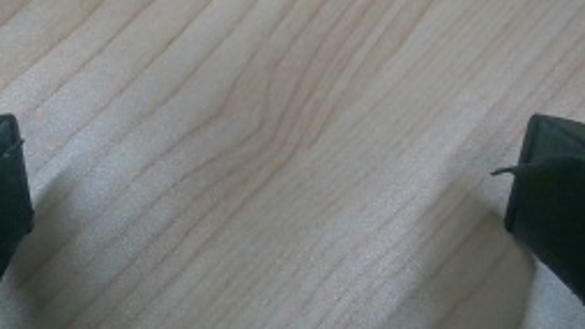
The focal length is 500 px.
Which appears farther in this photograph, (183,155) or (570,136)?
(183,155)

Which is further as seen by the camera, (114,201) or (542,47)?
(542,47)

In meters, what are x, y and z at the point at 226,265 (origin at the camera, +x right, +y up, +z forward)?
(-0.013, -0.020, 0.097)

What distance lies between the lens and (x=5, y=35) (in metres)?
0.108

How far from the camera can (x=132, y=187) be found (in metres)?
0.100

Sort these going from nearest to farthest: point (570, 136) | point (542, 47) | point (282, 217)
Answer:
point (570, 136) < point (282, 217) < point (542, 47)

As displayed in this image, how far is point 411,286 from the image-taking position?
0.100 m

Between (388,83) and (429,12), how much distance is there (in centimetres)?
2.3

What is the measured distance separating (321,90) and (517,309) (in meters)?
0.058

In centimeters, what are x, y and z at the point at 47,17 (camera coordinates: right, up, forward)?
(-5.8, 3.5, 11.1)

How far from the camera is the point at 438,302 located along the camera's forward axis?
99mm

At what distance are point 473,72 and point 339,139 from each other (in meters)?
0.036

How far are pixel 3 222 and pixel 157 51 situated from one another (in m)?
0.053

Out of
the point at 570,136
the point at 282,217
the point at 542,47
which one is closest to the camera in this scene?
the point at 570,136

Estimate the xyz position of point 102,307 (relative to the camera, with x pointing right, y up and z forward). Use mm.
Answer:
(-36, -27, 91)

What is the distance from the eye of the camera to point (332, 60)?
115mm

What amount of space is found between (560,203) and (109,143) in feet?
0.271

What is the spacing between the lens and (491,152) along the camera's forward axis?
11.2cm

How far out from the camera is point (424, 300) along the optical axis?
9.9 cm

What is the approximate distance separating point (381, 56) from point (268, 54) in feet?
0.085

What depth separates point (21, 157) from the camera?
7.9 cm

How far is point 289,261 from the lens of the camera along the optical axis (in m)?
0.099
